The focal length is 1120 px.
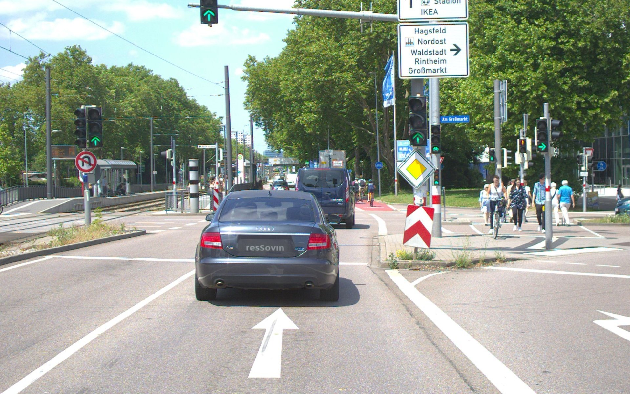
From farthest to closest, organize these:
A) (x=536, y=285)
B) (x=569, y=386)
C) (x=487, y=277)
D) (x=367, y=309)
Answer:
(x=487, y=277)
(x=536, y=285)
(x=367, y=309)
(x=569, y=386)

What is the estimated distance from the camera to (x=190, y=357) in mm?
9855

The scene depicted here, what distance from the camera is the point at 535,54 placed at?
63967mm

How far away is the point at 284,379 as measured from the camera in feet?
28.3

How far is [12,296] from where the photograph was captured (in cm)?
1464

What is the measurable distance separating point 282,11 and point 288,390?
18037 millimetres

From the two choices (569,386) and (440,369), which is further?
(440,369)

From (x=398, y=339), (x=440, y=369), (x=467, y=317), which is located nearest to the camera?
(x=440, y=369)

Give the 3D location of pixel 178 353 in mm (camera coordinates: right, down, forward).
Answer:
(-1194, 1418, 10019)

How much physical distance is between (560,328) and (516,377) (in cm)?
326

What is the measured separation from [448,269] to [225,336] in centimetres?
949

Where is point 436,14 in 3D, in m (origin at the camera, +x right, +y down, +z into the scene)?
(2.72, -3.91, 24.79)

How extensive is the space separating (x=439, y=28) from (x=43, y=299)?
13.2m

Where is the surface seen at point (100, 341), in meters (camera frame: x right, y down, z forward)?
(-2.00, 1.39, 10.59)

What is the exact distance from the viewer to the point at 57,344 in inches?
409

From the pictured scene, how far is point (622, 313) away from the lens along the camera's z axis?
1354cm

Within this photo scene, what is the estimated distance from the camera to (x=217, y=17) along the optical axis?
25.1m

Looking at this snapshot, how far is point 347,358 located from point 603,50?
60902mm

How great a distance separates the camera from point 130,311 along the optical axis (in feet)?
43.0

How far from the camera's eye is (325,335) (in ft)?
36.5

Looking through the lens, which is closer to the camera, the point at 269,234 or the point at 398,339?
the point at 398,339

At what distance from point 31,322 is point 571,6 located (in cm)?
5575

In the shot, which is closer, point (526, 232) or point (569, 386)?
point (569, 386)
